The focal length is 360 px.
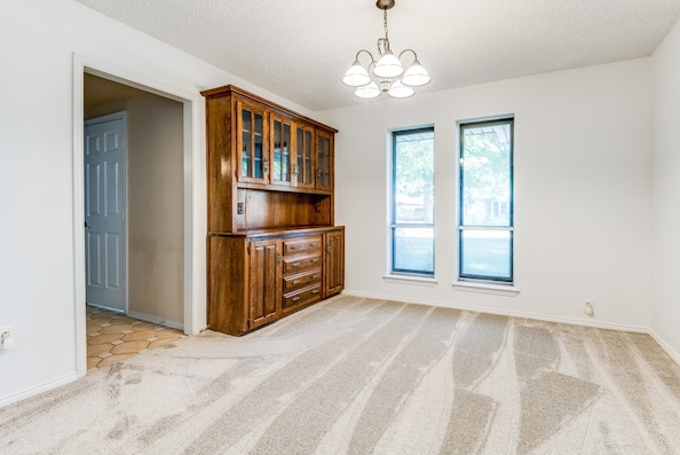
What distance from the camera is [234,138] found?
10.4ft

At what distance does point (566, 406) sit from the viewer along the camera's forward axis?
1995 millimetres

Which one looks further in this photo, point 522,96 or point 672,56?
point 522,96

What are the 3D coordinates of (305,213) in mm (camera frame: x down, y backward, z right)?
(-183, -4707, -456)

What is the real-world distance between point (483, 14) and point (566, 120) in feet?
5.27

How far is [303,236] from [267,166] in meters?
0.86

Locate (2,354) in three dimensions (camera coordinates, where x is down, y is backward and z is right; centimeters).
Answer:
(73, -210, -193)

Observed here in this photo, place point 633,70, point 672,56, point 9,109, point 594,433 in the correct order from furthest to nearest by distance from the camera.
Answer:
point 633,70, point 672,56, point 9,109, point 594,433

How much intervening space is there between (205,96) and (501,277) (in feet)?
11.7

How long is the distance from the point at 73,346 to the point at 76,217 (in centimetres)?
85

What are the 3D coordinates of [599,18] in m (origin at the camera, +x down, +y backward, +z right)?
(-1.51, -2.52, 1.88)

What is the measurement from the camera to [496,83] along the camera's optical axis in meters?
3.74

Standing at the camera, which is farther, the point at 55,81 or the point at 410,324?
the point at 410,324

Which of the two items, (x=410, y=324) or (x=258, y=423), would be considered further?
(x=410, y=324)

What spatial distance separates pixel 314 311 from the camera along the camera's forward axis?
3959 mm

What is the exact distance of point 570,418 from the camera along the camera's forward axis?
1.88 metres

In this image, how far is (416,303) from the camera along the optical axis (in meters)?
4.25

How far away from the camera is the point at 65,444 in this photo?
5.67 ft

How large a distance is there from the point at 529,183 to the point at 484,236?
733 millimetres

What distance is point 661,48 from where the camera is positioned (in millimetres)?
2887

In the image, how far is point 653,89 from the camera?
3097 millimetres

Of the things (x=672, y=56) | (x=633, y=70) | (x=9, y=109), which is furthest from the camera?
(x=633, y=70)

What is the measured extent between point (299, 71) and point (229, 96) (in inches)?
31.2
